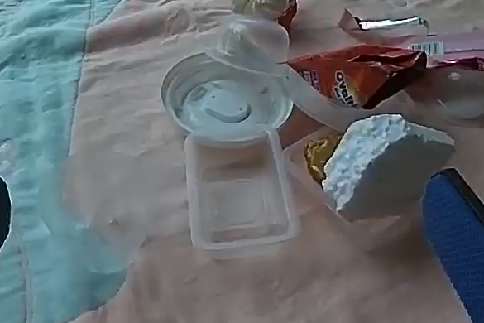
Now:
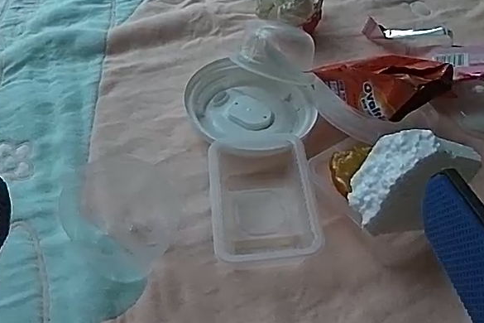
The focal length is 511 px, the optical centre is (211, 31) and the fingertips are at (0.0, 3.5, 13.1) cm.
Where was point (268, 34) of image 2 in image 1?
[243, 28]
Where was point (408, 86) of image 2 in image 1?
[379, 73]
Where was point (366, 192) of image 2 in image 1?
[340, 178]
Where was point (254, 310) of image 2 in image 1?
[233, 298]
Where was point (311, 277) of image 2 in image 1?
[289, 264]
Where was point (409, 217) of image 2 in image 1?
[384, 203]
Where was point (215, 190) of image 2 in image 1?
[192, 181]
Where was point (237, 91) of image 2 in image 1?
[214, 85]
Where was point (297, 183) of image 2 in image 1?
[273, 172]
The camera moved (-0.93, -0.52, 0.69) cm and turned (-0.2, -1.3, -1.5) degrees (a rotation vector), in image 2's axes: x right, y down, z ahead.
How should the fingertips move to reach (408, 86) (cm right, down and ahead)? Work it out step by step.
Match in image 1: (379, 73)
Lens distortion: too large to triangulate
Depth by eye ≈ 28.5 cm
Right of the camera ≈ 11.7 cm
Down from the camera ≈ 3.2 cm
From the fingertips = (right, down, depth) − fingertips = (11.7, 3.2, 28.5) − (0.0, 3.5, 13.1) = (11.7, -0.3, 15.4) cm
Would closing now pinch that exact spot? no
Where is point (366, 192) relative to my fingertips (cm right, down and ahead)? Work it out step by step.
Match in image 1: (340, 178)
Lens distortion: too large to triangulate
Depth by eye ≈ 25.1 cm
Right of the camera ≈ 8.2 cm
Down from the camera ≈ 8.5 cm
From the fingertips = (right, down, depth) − fingertips = (8.2, 8.5, 25.1) − (0.0, 3.5, 13.1) = (8.2, 5.0, 12.0) cm
Would closing now pinch that exact spot? no
